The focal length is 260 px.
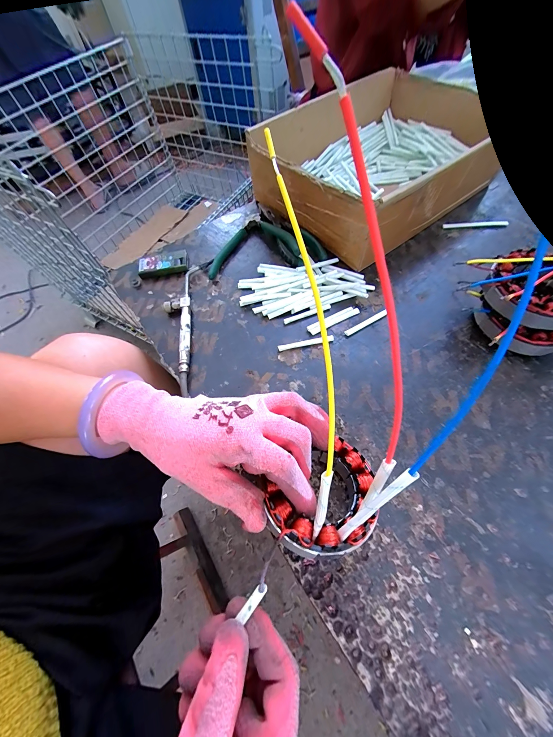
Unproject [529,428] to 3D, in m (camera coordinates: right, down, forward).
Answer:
(0.236, 0.056, 0.243)

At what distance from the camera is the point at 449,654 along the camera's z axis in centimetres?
17.6

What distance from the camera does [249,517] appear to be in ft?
0.56

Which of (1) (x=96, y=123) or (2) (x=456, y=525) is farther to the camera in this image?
(1) (x=96, y=123)

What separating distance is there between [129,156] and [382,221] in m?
1.42

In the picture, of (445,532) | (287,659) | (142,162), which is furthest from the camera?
(142,162)

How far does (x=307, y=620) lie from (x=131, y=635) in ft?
1.63

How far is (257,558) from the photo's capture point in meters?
0.67

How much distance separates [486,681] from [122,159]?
1695 mm

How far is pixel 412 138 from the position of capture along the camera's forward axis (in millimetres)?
437

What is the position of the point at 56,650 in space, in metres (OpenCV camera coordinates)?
(-0.201, 0.259, 0.238)

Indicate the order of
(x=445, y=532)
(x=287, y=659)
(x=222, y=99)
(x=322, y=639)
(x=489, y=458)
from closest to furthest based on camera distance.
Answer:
(x=287, y=659)
(x=445, y=532)
(x=489, y=458)
(x=322, y=639)
(x=222, y=99)

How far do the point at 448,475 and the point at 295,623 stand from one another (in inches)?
25.37

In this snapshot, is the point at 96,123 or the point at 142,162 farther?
the point at 142,162

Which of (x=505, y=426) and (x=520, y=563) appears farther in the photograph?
(x=505, y=426)

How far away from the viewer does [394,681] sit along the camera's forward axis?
0.561 ft

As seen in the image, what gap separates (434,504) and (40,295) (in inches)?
66.66

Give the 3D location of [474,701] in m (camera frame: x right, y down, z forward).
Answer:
(0.126, 0.211, 0.165)

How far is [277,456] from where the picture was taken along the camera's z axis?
16.9 cm

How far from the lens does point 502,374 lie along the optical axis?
0.27 meters

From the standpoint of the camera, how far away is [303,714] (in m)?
0.54

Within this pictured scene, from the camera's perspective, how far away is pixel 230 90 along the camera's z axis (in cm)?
85.7

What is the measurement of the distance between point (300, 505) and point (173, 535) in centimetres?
72.0
